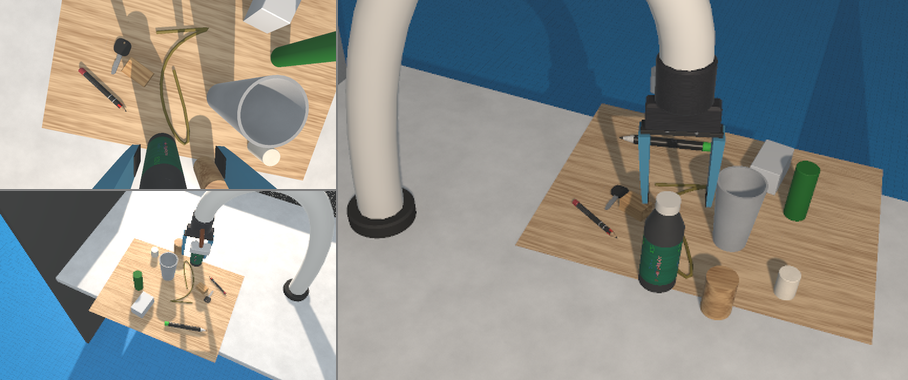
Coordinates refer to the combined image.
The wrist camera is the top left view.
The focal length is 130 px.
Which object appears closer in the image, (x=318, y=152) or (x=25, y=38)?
(x=25, y=38)

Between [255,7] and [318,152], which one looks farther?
[318,152]

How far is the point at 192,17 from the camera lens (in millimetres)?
207

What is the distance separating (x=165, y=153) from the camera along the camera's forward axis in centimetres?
16.1

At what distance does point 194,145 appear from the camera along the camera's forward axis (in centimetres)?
23.1

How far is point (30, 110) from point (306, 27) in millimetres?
470

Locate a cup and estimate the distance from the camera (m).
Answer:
[262, 108], 0.165 m

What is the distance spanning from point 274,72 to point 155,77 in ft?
0.668

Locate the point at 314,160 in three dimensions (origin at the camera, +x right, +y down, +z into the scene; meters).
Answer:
(0.277, 0.125, 0.250)

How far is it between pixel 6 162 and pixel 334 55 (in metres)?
0.477

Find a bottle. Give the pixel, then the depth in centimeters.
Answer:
(162, 165), 14.0 centimeters

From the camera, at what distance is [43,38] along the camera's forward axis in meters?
0.199

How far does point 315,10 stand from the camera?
0.217 meters

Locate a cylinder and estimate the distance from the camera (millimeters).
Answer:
[208, 174], 192 millimeters

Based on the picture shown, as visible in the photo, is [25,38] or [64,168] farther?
[64,168]

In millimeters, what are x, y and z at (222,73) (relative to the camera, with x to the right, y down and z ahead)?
(91, -35, 220)

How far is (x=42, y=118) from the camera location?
21.2 cm

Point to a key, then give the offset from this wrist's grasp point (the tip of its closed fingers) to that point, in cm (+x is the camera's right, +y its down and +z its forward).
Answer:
[120,52], offset (-8.2, -12.2, 7.7)

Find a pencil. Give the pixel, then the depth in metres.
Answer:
(101,88), 0.203 metres

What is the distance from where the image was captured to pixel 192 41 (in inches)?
8.32

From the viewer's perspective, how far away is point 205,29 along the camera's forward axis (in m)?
0.206

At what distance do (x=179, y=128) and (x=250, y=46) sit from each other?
0.597 feet

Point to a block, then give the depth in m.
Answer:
(137, 72), 0.190 m
